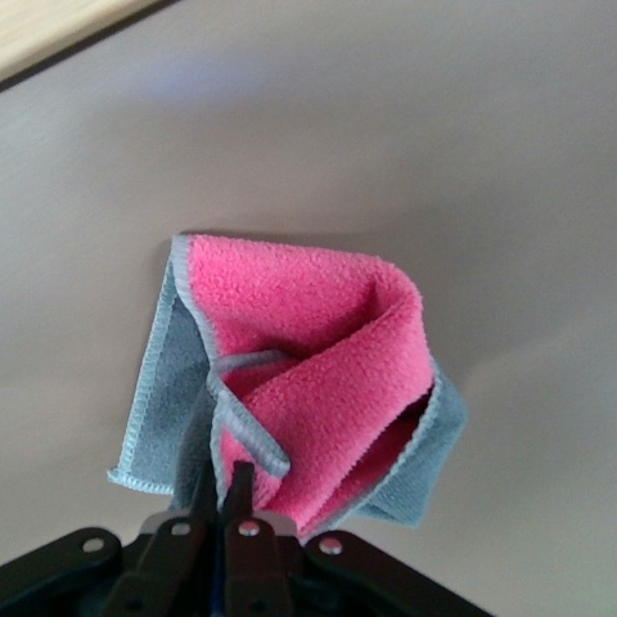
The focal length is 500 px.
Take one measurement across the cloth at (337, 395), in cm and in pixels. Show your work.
Real span ≈ 13.3 cm
Edge pixels: (145, 351), (463, 425)
Span in the image = √((463 - 145)² + (425 - 351)²) = 326 px
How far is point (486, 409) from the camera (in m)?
0.233
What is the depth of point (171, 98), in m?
0.163
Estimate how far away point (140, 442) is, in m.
0.193
